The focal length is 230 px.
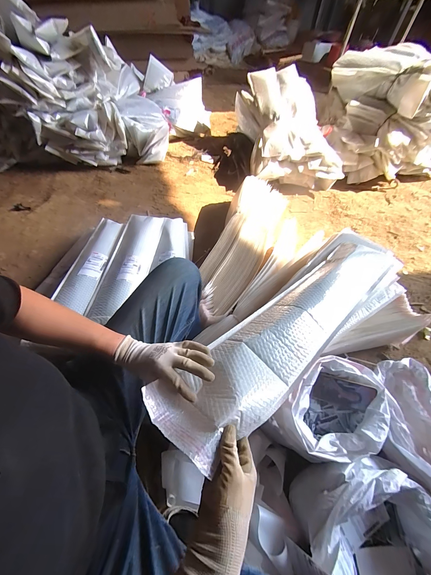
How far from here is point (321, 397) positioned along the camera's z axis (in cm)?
70.1

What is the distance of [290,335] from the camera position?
0.47 metres

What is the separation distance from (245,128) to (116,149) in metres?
0.86

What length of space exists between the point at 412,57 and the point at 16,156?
2.17 m

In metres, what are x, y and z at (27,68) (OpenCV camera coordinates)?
(-0.856, -0.993, 1.048)

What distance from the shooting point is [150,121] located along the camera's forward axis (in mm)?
1393

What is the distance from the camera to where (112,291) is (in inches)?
31.20

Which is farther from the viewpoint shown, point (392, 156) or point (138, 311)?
point (392, 156)

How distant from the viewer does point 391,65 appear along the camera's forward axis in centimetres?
116.5

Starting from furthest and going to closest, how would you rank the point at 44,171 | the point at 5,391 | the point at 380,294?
the point at 44,171, the point at 380,294, the point at 5,391

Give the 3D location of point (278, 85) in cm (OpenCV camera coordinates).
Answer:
(38.0, -122.0, 141.5)

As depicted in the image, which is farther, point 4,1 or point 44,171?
point 44,171

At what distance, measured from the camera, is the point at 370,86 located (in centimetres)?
127.9

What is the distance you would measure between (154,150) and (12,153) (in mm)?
809

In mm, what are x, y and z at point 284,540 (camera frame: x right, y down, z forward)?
(155, 570, 535)

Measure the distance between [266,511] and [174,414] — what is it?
447mm

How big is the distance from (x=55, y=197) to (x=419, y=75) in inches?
75.27

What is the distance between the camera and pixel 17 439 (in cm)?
19.9

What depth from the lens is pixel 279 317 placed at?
0.50 m

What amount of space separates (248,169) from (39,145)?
119.1 centimetres

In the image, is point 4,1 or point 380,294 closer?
point 380,294

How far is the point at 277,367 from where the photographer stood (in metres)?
0.42

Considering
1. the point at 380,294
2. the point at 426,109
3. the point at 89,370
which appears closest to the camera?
the point at 89,370
